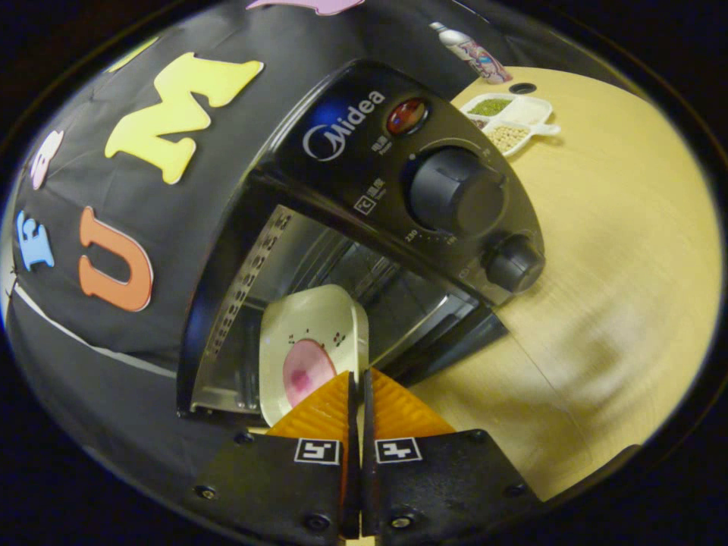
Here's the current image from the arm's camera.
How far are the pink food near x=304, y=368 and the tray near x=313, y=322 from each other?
About 4.4 cm apart.

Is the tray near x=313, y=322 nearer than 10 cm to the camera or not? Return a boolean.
False

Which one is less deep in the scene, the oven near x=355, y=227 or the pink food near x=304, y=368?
The oven is the nearer one.

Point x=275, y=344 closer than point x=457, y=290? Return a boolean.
False

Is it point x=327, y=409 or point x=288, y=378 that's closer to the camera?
Point x=327, y=409 is closer.

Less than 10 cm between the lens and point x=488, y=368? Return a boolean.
False

